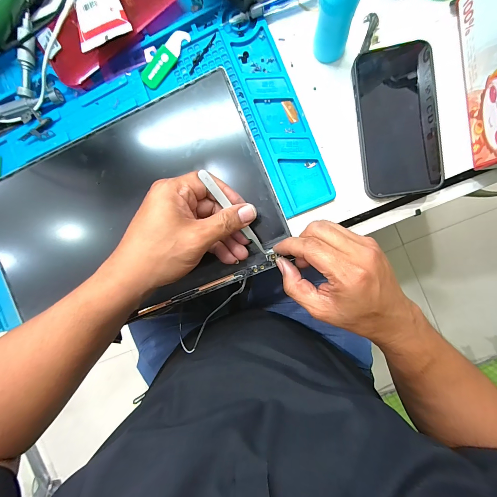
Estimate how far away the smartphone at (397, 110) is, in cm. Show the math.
Opposite edges: (389, 46), (407, 195)
Actual size across the line of sight ~ 15.2 cm
Size in the image = sqrt((407 - 389)**2 + (195 - 46)**2) = 150 px
Focal length ~ 250 px
Depth = focal length * actual size / size in the image = 250 * 15.2 / 150 = 25.3 cm
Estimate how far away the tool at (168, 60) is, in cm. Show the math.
Opposite edges: (185, 31), (145, 85)
Actual size across the line of sight ~ 7.6 cm
Size in the image = sqrt((185 - 145)**2 + (85 - 31)**2) = 67 px
Depth = focal length * actual size / size in the image = 250 * 7.6 / 67 = 28.4 cm
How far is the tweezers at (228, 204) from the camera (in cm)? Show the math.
Opposite edges: (199, 170), (268, 255)
Actual size across the line of sight ~ 11.2 cm
Size in the image = sqrt((268 - 199)**2 + (255 - 170)**2) = 109 px
Depth = focal length * actual size / size in the image = 250 * 11.2 / 109 = 25.7 cm
